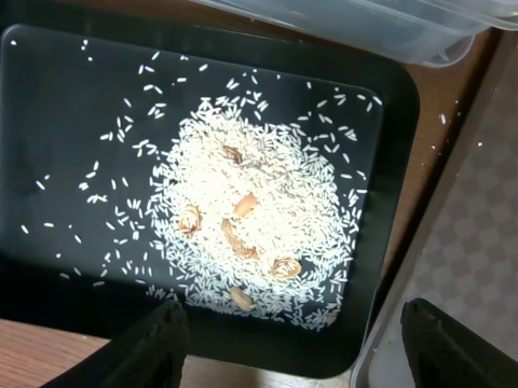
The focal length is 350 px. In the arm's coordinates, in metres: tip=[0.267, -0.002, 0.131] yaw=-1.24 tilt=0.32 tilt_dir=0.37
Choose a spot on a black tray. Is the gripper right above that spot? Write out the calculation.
Black tray: pixel (41, 128)
Going straight down, the gripper lands at: (293, 217)
Error right in the image ≈ -0.166 m
Error up in the image ≈ 0.057 m
Image right, in the arm's axes = (cos(yaw), sin(yaw)) = (cos(-1.24), sin(-1.24)) = (0.325, -0.946)
Image up, in the arm's axes = (-sin(yaw), cos(yaw)) = (0.946, 0.325)
Move = error right * image right + error up * image up = -0.166 * (0.325, -0.946) + 0.057 * (0.946, 0.325) = (0.000, 0.176) m
Goal = tip + move = (0.267, -0.002) + (0.000, 0.176) = (0.267, 0.174) m
Distance to move = sqrt(0.000^2 + 0.176^2) = 0.176 m
Lined up (within 0.02 m)? 0.176 >= 0.02, so no
